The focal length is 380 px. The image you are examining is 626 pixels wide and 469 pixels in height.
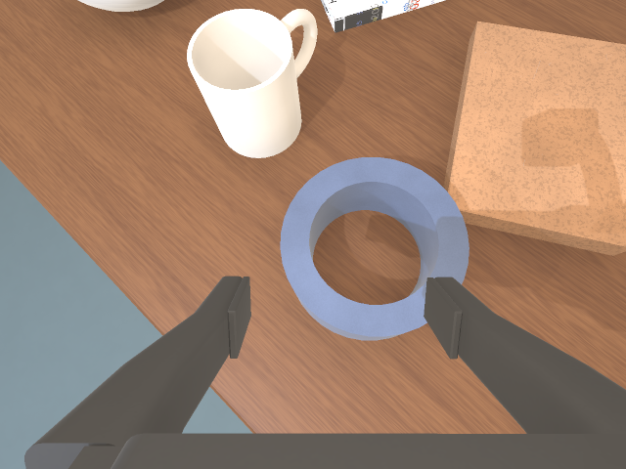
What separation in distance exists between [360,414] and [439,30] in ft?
1.028

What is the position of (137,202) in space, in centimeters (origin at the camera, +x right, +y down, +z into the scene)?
(-13.5, -2.4, 29.4)

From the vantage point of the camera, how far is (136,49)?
1.118 ft

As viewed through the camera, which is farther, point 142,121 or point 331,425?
point 142,121

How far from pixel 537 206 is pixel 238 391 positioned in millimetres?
233

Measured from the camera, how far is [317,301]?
0.217m

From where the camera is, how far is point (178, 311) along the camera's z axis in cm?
26.7

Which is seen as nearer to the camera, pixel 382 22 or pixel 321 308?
pixel 321 308

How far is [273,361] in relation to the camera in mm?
254

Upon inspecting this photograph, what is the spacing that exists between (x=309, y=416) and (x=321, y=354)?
0.126ft

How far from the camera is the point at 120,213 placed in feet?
0.959

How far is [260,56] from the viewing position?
0.283 metres

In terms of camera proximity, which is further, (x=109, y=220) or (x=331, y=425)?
(x=109, y=220)

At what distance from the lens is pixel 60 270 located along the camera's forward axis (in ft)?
3.100

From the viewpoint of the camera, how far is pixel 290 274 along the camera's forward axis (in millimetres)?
222

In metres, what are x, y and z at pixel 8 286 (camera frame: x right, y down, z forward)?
(-0.744, 0.128, 0.938)

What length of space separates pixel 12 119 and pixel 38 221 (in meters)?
0.807
